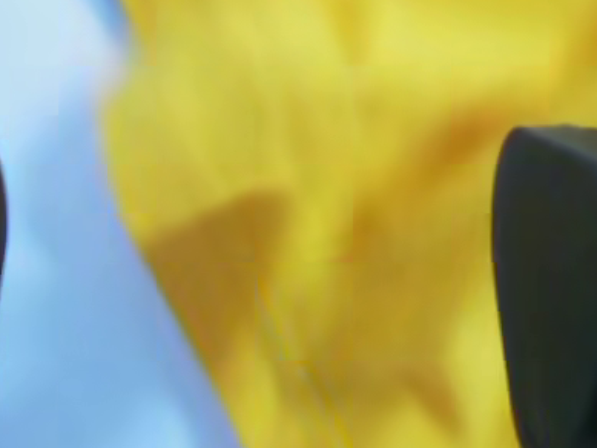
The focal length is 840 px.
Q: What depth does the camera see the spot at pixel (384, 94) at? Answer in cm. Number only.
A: 17.0
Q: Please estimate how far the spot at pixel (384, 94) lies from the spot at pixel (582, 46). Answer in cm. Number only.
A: 4.5
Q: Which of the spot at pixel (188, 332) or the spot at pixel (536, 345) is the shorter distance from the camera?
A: spot at pixel (536, 345)
